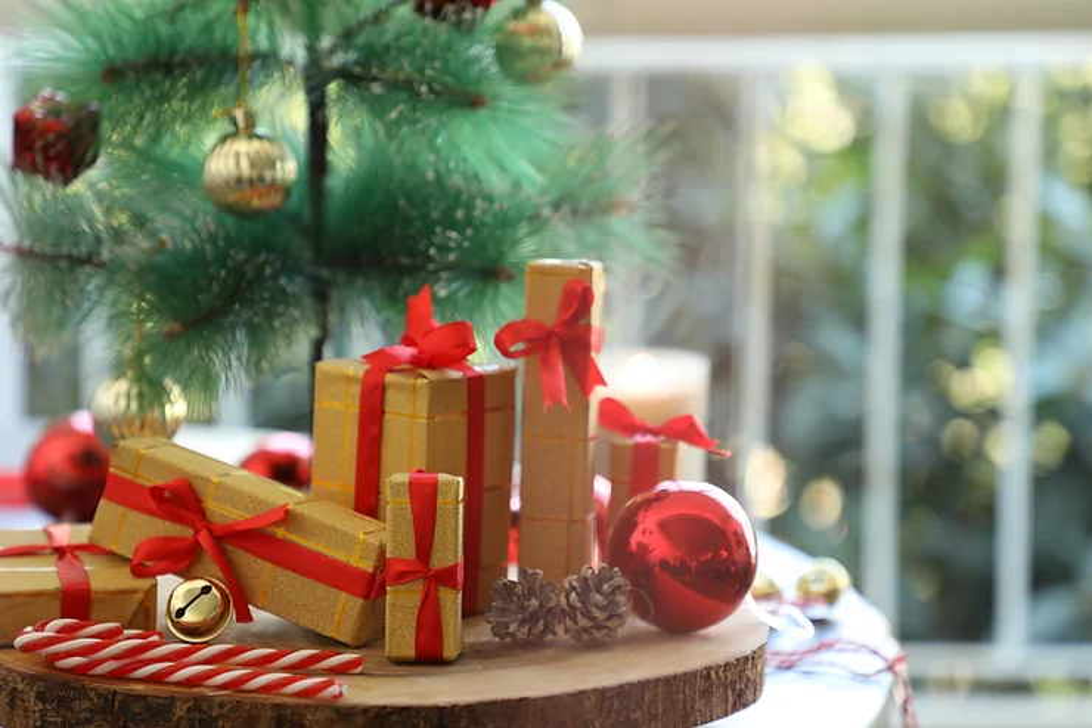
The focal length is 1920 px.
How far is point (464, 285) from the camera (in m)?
0.942
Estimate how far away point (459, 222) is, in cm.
93.6
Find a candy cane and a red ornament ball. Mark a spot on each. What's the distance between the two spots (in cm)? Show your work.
Candy cane: at (186, 653), depth ≈ 73.4 cm
Red ornament ball: at (685, 555), depth ≈ 78.8 cm
Offset in the image plane ≈ 19.7 cm
Depth offset = 78.8 - 73.4 = 5.4 cm
Distance = √(offset in the image plane² + depth offset²) = √(19.7² + 5.4²) = 20.4 cm
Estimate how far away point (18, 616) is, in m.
0.764
